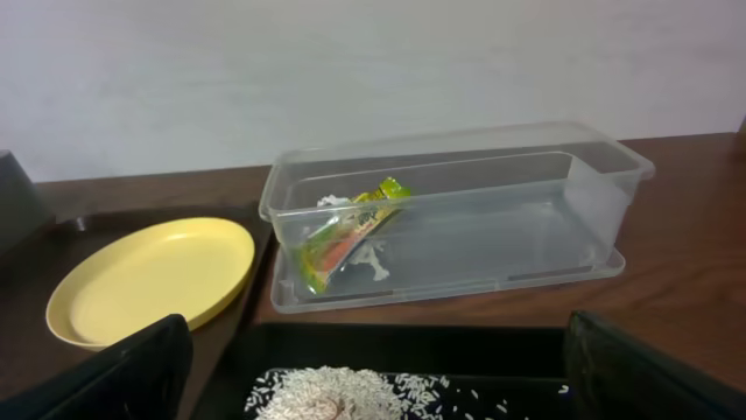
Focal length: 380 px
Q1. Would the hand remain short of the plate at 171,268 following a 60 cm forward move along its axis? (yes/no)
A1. No

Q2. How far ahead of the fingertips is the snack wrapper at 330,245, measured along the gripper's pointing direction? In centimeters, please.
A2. 21.9 cm

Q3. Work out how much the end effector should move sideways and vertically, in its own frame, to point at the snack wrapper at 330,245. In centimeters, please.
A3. Left 3.6 cm, down 9.8 cm

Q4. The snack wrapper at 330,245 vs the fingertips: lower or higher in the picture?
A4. Higher

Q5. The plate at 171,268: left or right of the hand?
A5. Left

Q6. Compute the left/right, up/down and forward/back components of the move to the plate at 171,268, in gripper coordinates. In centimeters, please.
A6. Left 21.1 cm, down 15.3 cm, forward 26.3 cm

